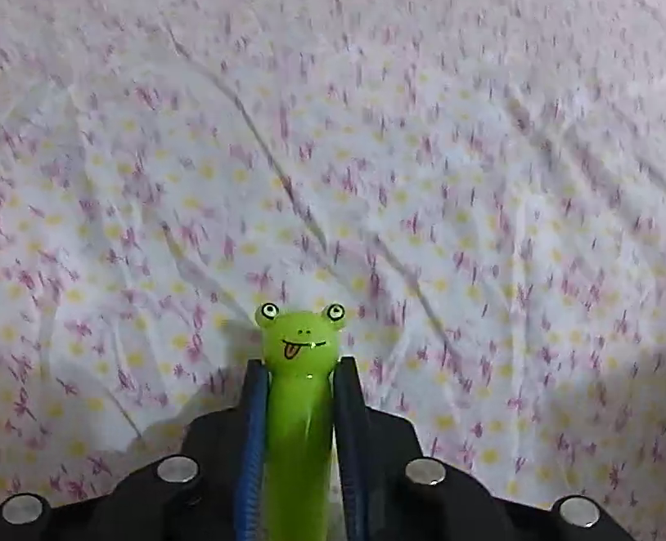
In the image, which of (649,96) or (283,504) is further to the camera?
(649,96)

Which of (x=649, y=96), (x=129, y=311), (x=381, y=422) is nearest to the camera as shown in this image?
(x=381, y=422)

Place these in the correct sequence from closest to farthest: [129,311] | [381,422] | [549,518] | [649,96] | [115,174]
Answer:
[549,518] < [381,422] < [129,311] < [115,174] < [649,96]

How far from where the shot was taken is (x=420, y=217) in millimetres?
168

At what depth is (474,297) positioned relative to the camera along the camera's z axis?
0.513 feet

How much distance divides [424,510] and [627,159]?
192 millimetres

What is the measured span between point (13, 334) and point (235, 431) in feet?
0.288

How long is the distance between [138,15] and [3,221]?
122 millimetres

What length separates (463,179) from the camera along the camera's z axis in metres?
0.178

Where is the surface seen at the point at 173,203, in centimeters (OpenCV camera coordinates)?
(-5.2, -2.2, 15.8)

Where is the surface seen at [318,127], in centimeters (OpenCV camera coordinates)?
(-0.5, -5.3, 18.1)

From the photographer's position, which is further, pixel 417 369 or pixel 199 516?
pixel 417 369

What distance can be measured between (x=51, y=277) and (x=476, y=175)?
15.1 centimetres

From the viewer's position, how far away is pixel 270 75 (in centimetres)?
19.2

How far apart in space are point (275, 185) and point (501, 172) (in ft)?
0.280

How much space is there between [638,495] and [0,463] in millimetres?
194

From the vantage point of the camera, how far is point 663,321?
161 mm

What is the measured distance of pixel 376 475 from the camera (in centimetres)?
8.1

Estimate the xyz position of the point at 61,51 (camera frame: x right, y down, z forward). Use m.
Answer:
(-0.121, -0.099, 0.188)

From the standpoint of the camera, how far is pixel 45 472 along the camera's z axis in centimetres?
11.4

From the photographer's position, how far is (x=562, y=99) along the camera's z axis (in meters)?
0.210

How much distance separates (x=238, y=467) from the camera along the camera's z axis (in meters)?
0.081
